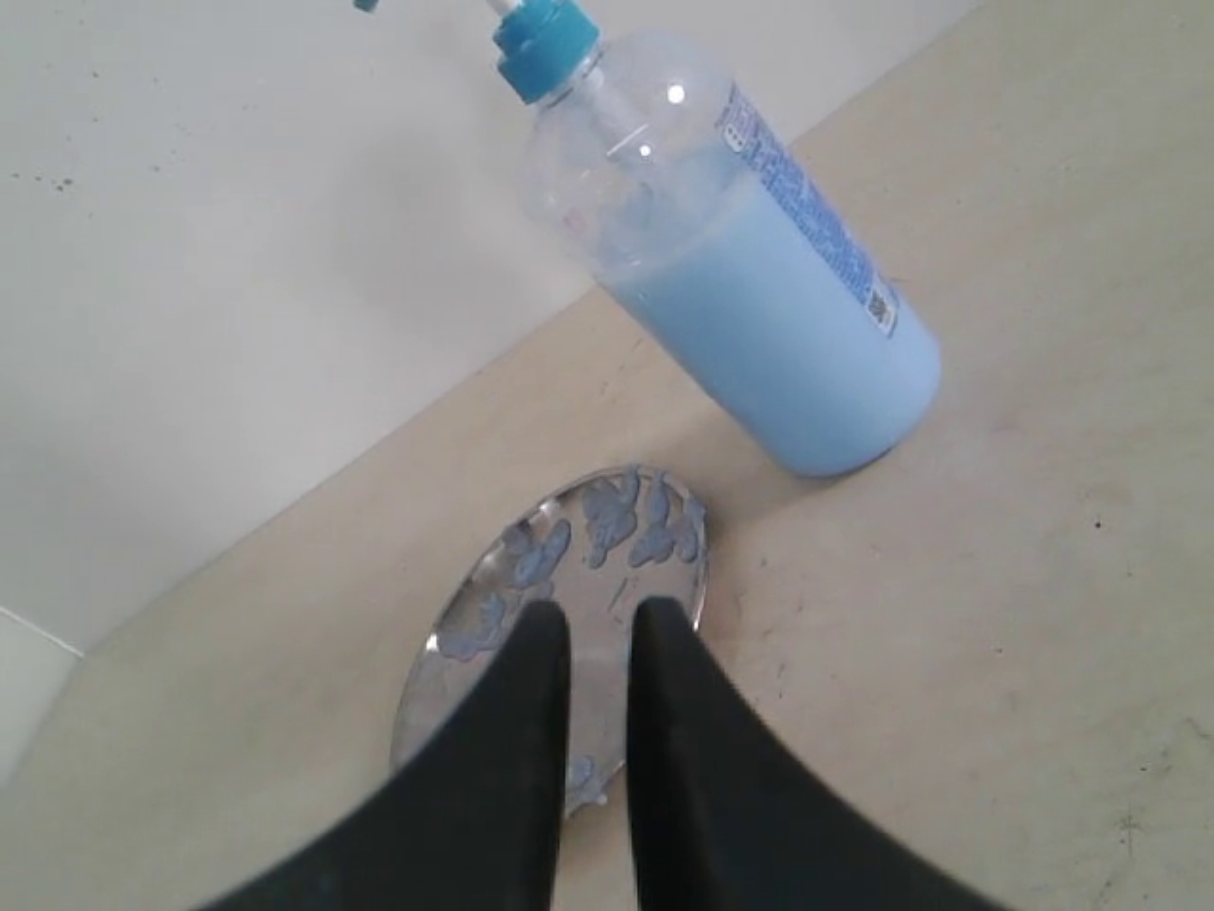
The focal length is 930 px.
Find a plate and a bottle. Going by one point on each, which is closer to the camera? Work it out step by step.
Plate: at (602, 566), depth: about 47.6 cm
Bottle: at (778, 321), depth: about 35.0 cm
Depths: 35.0 < 47.6
Answer: bottle
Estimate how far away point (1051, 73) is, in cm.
48.3
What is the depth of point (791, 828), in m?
0.07
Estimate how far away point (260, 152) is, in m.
0.67
